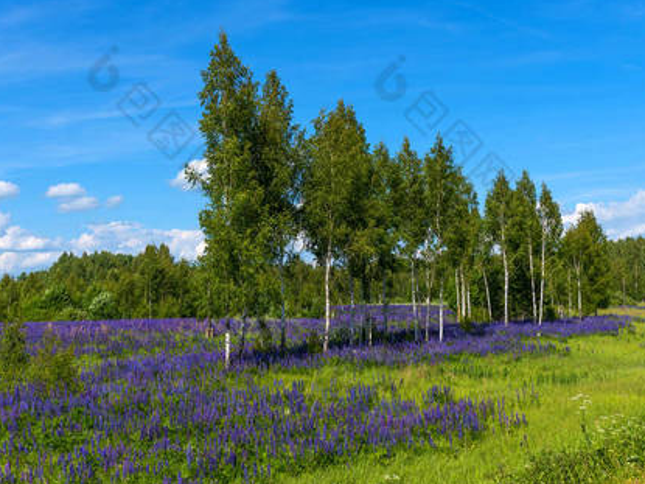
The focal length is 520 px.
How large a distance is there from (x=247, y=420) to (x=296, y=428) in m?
1.16

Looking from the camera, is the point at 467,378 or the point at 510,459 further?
the point at 467,378

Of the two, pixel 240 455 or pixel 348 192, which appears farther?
pixel 348 192

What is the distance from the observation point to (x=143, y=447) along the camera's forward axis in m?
9.74

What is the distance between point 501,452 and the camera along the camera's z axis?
10775 millimetres

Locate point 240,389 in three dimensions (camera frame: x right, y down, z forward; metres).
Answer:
(-2.50, 4.45, 15.32)

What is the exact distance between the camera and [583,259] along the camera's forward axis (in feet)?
199

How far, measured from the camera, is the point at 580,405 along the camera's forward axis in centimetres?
1464

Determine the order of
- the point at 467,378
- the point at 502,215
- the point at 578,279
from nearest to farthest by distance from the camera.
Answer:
the point at 467,378 → the point at 502,215 → the point at 578,279

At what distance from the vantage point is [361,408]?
43.7ft

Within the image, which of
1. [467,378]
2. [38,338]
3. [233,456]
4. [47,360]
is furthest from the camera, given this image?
[38,338]

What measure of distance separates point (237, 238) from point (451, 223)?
16935 mm

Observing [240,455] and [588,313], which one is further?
[588,313]

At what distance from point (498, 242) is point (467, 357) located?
1056 inches

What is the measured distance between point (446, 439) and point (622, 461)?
378 centimetres

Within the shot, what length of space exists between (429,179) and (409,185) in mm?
1490

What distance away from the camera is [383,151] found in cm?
3194

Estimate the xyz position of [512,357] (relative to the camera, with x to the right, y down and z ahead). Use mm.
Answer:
(9141, 5580, 25372)

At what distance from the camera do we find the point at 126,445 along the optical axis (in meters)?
9.77

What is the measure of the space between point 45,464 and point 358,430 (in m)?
6.18

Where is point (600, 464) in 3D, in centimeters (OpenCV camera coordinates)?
(447, 358, 846)

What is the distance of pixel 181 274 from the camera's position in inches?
2388

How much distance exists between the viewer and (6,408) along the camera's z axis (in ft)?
37.8
